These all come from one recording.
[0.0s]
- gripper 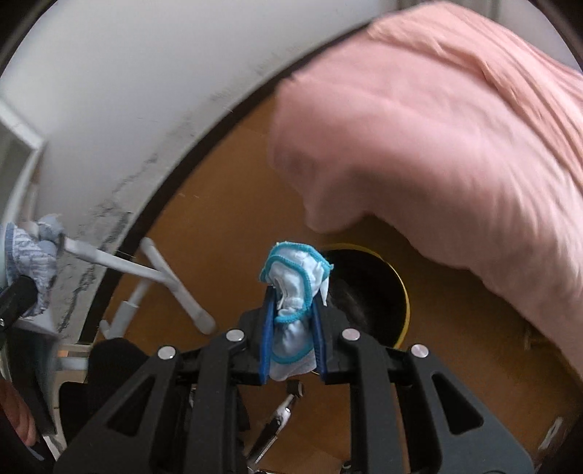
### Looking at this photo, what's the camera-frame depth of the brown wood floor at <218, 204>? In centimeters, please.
80.9 centimeters

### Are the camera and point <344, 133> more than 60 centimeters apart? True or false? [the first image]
false

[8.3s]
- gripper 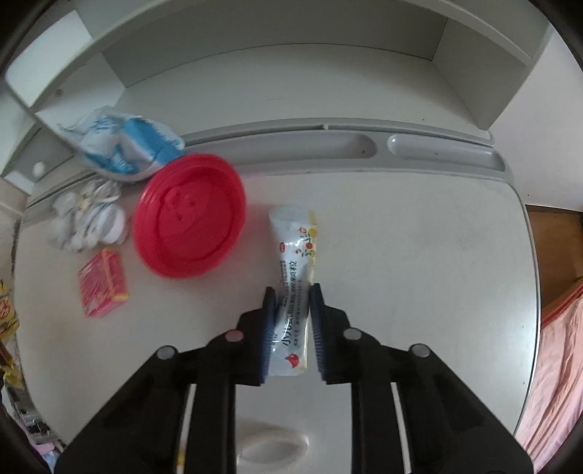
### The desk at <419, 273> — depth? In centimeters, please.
13.4 centimeters

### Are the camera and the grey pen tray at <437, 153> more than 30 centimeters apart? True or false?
false

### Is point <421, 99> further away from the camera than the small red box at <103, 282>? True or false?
true

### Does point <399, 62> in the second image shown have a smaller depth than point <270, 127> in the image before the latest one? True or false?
true

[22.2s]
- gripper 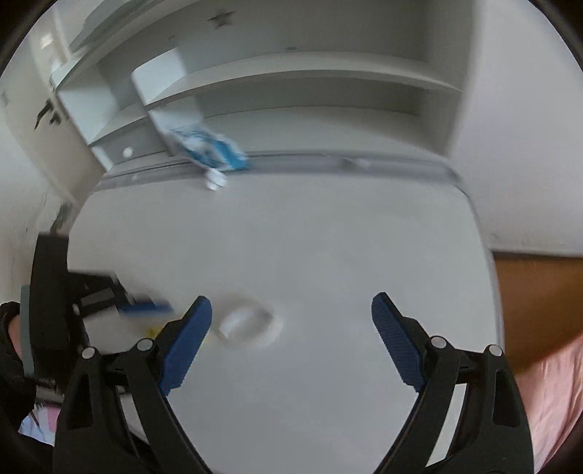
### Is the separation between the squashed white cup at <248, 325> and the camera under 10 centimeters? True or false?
false

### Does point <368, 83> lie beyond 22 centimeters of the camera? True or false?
true

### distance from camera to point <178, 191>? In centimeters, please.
31.6 centimeters

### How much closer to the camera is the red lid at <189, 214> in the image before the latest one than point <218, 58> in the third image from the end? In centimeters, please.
50.2 centimeters

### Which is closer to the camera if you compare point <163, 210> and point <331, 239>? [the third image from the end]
point <331, 239>

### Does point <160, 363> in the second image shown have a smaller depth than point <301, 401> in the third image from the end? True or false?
true

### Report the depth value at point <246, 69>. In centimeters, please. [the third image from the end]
77.3 centimeters

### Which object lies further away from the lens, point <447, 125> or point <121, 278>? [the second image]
point <447, 125>

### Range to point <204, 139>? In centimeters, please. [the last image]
30.1 centimeters

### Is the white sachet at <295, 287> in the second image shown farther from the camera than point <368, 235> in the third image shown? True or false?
false

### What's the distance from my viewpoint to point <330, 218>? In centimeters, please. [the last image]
25.2 centimeters

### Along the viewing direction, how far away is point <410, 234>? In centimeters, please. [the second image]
14.1 centimeters

